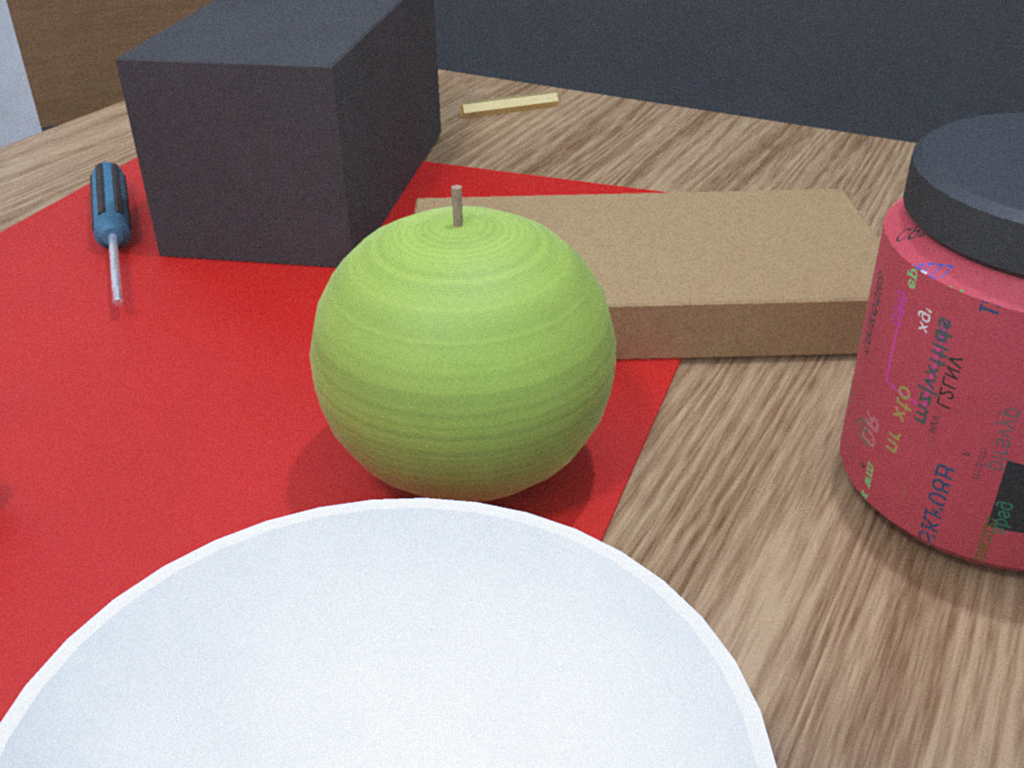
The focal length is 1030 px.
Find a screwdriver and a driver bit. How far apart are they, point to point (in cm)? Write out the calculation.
Screwdriver: at (110, 216), depth ≈ 41.5 cm
Driver bit: at (508, 104), depth ≈ 55.8 cm
Difference in the image plane ≈ 18.0 cm
Depth difference = 55.8 - 41.5 = 14.3 cm
Distance = √(difference in the image plane² + depth difference²) = √(18.0² + 14.3²) = 23.0 cm
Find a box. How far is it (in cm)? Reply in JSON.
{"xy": [281, 124], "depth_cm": 37.5}
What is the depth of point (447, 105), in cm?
57.4
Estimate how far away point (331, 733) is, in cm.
21.4
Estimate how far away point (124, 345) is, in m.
0.358
